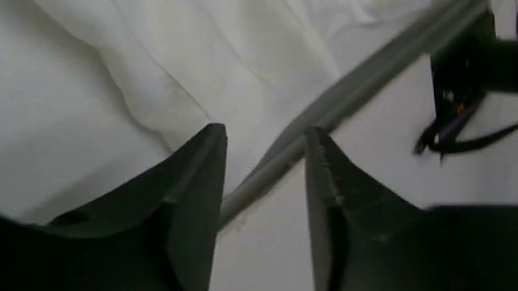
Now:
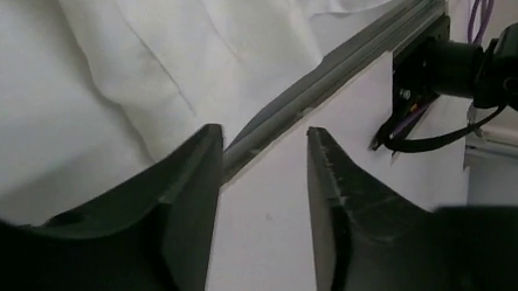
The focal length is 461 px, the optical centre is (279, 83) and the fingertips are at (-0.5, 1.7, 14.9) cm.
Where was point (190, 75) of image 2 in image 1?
[215, 99]
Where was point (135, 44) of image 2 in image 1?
[162, 77]
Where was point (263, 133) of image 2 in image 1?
[300, 146]
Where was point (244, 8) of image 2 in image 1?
[262, 33]
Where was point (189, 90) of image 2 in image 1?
[216, 113]
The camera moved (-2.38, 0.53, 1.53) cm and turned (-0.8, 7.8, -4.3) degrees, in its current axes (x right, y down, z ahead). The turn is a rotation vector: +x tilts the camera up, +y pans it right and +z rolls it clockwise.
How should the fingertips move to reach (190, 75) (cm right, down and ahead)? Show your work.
Same point in image 1: (215, 99)
Lens distortion: small
Corrected for the turn = (215, 99) rotated by (0.8, -7.8, 4.3) degrees = (149, 86)
Parallax in x = 149 − 190 = -41 px
Pixels from centre = 149 − 279 = -130 px
Depth = (focal length × move right − pixels from centre × move ahead) ÷ parallax = (461 × (-2.38) − (-130) × 1.53) ÷ (-41) = (-1097.18 − (-198.9)) ÷ (-41) = -898.28 ÷ (-41) = 21.9 cm
Right of the camera = (x − centre x) × depth ÷ focal length = (190 − 279) × 21.9 ÷ 461 = -4.2 cm
Down from the camera = (y − centre y) × depth ÷ focal length = (75 − 83) × 21.9 ÷ 461 = -0.4 cm
Offset = (right, down, depth) − fingertips = (-4.2, -0.4, 21.9) − (-0.5, 1.7, 14.9) = (-3.7, -2.1, 7.0) cm
Between the fingers? no
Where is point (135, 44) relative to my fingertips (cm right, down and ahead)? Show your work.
Same point in image 1: (162, 77)
Lens distortion: small
Corrected for the turn = (162, 77) rotated by (0.8, -7.8, 4.3) degrees = (93, 59)
Parallax in x = 93 − 135 = -42 px
Pixels from centre = 93 − 279 = -186 px
Depth = (focal length × move right − pixels from centre × move ahead) ÷ parallax = (461 × (-2.38) − (-186) × 1.53) ÷ (-42) = (-1097.18 − (-284.58)) ÷ (-42) = -812.6 ÷ (-42) = 19.3 cm
Right of the camera = (x − centre x) × depth ÷ focal length = (135 − 279) × 19.3 ÷ 461 = -6.0 cm
Down from the camera = (y − centre y) × depth ÷ focal length = (44 − 83) × 19.3 ÷ 461 = -1.6 cm
Offset = (right, down, depth) − fingertips = (-6.0, -1.6, 19.3) − (-0.5, 1.7, 14.9) = (-5.5, -3.3, 4.4) cm
Between the fingers? no
